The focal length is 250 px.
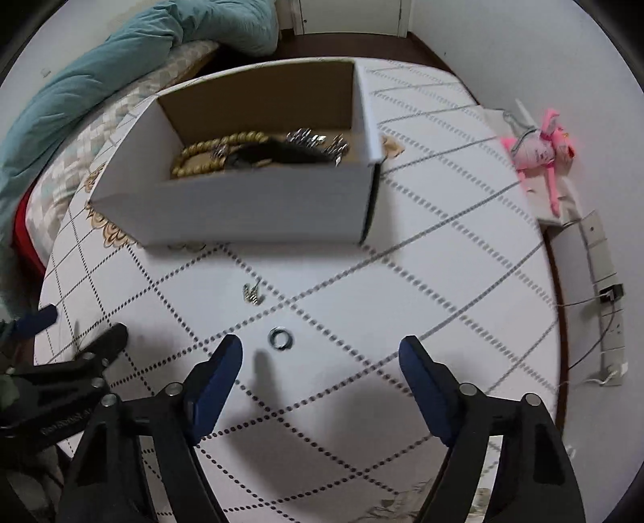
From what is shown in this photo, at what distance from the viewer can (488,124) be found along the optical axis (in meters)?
0.199

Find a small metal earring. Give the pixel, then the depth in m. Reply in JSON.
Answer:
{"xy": [252, 293], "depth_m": 0.150}

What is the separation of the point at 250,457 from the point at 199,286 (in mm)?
116

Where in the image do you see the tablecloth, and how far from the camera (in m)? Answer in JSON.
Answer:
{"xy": [423, 282], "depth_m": 0.146}

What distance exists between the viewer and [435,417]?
0.068 meters

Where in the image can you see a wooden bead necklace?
[209, 151]

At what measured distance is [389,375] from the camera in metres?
0.129

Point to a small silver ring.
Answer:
(281, 337)

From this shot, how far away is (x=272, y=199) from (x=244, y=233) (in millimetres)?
43

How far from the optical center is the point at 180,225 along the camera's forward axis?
13.8cm

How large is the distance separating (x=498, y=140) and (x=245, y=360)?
1.025 ft

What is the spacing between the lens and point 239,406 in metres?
0.127

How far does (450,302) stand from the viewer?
140mm

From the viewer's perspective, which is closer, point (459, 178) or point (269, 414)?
point (269, 414)

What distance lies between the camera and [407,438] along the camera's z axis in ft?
0.376

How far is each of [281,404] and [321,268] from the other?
85 mm

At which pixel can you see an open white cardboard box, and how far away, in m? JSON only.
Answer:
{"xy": [258, 201], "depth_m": 0.117}

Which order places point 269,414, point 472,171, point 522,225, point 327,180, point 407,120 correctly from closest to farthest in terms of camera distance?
point 327,180
point 269,414
point 522,225
point 472,171
point 407,120

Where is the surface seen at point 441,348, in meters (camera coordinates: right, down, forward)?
(0.072, 0.044, 0.131)

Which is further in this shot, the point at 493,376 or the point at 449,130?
the point at 449,130

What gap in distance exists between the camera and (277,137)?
19.3cm

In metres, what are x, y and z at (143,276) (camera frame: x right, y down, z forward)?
(-0.139, 0.003, 0.160)
